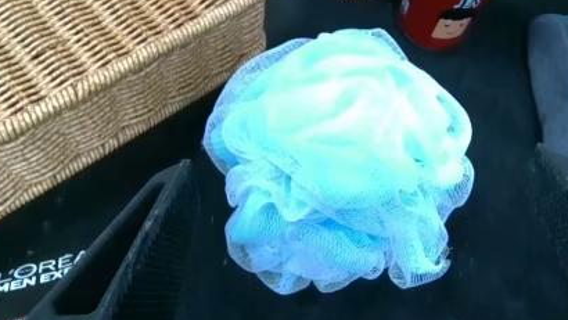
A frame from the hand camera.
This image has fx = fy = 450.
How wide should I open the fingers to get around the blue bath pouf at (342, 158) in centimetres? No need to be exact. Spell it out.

Thirteen centimetres.

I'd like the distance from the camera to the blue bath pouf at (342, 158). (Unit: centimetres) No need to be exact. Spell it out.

Twenty centimetres.

